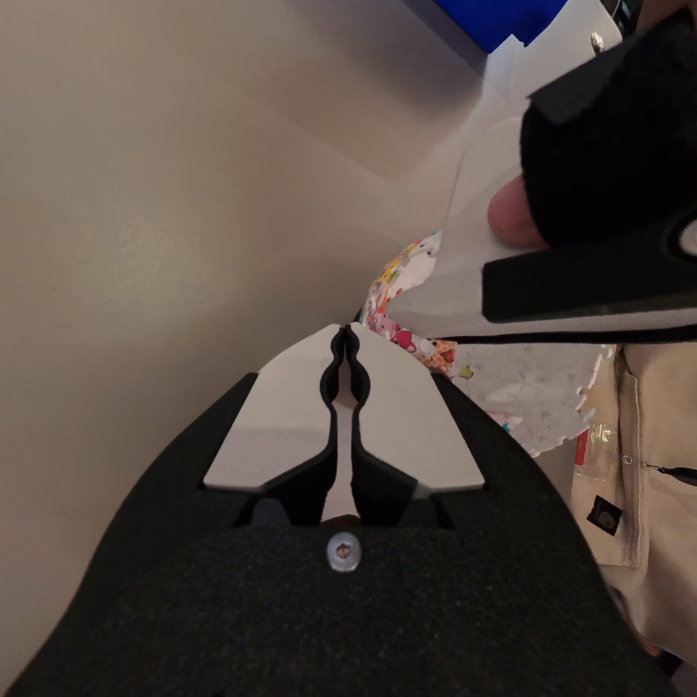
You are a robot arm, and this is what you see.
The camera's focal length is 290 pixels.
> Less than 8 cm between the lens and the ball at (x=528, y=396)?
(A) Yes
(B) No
B
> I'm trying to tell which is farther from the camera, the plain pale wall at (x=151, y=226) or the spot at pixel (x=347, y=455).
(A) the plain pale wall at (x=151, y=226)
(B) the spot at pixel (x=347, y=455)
B
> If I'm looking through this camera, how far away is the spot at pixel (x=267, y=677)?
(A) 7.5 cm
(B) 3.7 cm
B
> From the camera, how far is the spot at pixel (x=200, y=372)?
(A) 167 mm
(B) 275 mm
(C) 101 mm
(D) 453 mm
A
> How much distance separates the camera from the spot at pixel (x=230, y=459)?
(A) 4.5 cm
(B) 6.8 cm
B
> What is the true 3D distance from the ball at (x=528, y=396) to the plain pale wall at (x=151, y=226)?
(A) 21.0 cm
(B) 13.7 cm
A
